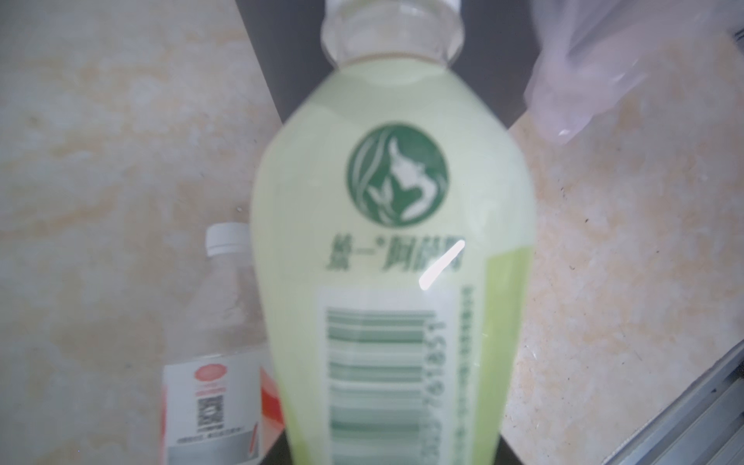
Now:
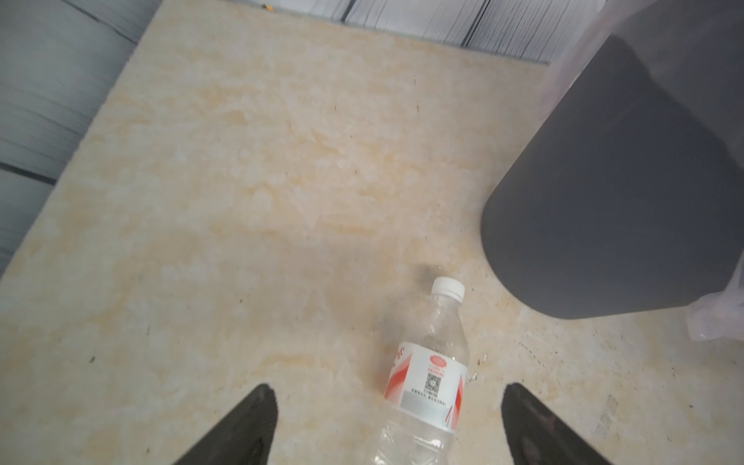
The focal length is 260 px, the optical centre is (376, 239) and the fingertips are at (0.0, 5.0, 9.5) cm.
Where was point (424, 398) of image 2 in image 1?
[202, 442]
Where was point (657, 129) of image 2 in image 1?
out of view
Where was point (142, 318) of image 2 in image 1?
out of view
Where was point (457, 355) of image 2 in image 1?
[255, 338]
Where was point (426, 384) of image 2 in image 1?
[199, 419]
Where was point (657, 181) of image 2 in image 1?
out of view
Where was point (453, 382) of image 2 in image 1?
[249, 385]
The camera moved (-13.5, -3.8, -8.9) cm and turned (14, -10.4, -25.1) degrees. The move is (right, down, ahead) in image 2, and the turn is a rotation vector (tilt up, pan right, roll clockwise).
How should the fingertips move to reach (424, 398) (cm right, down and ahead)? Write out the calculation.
Same point in image 1: (202, 442)
Lens distortion: small
With the camera's turn undone = (202, 442) rotated by (-14, 10.4, 25.1) degrees = (153, 427)
Shift in x = 153 - 424 = -271 px
Pixels from centre = 153 - 376 = -223 px
Depth = (focal length * move right - pixels from centre * move ahead) / shift = (260 * (-13.5) - (-223) * (-8.9)) / (-271) = (-3510 - 1984.7) / (-271) = -5494.7 / (-271) = 20.3 cm
Right of the camera ≈ 3.7 cm
Down from the camera ≈ 11.6 cm
Offset = (right, down, depth) - fingertips = (3.7, 11.6, 20.3) - (0.0, 5.0, 9.5) = (3.7, 6.6, 10.8) cm
Between the fingers? no
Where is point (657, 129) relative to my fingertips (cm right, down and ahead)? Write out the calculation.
Same point in image 1: out of view, so can't triangulate
Depth by eye ≈ 13.6 cm
Right of the camera ≈ 14.7 cm
Down from the camera ≈ -5.4 cm
Offset = (right, down, depth) - fingertips = (14.7, -5.4, 13.6) - (0.0, 5.0, 9.5) = (14.7, -10.4, 4.1) cm
Between the fingers? no
